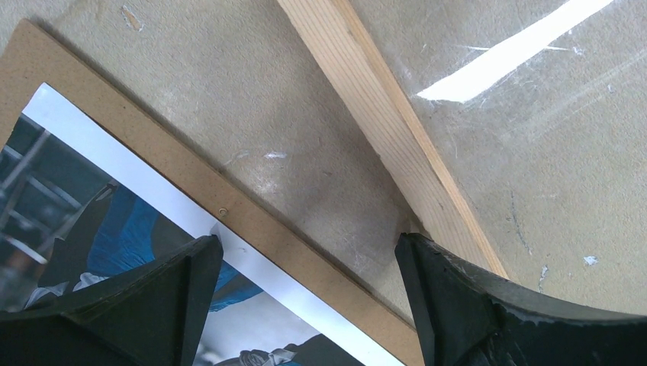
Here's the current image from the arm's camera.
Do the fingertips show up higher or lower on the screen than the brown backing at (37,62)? lower
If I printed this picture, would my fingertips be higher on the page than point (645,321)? yes
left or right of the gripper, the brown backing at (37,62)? left
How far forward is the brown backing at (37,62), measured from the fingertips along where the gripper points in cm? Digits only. 3.8
